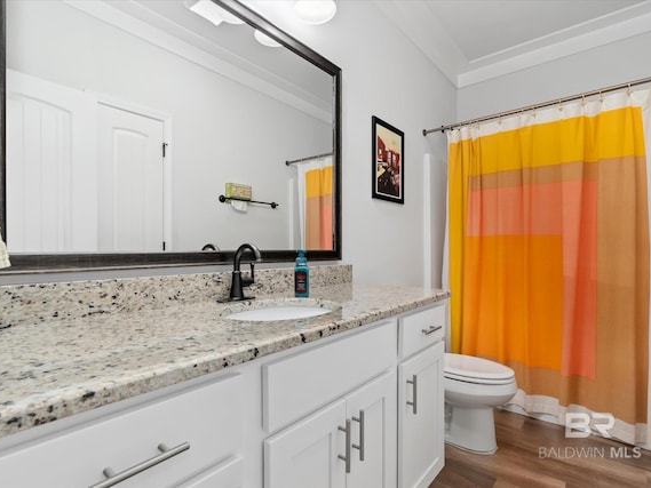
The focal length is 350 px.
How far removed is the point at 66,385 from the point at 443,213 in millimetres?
2734

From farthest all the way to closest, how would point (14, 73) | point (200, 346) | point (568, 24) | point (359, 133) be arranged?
point (568, 24)
point (359, 133)
point (14, 73)
point (200, 346)

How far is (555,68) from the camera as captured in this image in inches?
105

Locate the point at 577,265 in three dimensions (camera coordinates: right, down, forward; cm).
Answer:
(148, 13, 211)

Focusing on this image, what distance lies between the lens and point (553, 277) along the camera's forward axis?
220 centimetres

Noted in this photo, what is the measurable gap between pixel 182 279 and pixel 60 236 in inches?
13.8

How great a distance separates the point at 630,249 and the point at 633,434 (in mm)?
991

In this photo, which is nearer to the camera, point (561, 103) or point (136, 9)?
point (136, 9)

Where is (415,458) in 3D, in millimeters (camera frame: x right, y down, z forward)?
(345, 826, 1354)

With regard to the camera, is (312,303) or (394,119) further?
(394,119)

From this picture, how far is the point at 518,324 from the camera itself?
231cm

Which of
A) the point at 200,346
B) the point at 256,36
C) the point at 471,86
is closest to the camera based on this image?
the point at 200,346

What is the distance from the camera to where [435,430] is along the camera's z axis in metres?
1.51

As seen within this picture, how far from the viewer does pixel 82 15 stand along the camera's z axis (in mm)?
932

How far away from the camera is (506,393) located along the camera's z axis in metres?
1.81

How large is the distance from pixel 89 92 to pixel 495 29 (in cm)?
267

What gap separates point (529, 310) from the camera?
2269 mm

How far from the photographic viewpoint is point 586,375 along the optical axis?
2.08 meters

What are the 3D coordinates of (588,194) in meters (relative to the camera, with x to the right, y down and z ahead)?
(1.54, -0.29, 2.10)

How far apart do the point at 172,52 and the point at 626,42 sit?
2.92 metres

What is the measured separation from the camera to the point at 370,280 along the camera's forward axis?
201 cm

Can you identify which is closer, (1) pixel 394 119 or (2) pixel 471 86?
(1) pixel 394 119

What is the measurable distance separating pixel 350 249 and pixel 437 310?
57cm
